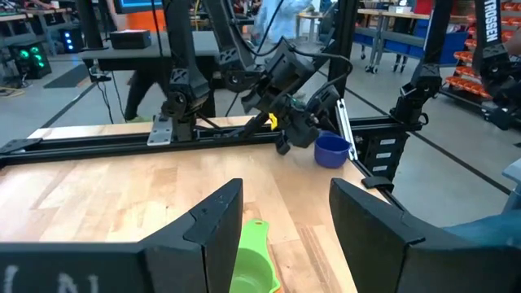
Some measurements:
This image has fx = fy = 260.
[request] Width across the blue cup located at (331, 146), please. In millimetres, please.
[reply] 69 mm.
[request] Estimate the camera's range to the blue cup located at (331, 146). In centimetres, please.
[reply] 59.8 cm.
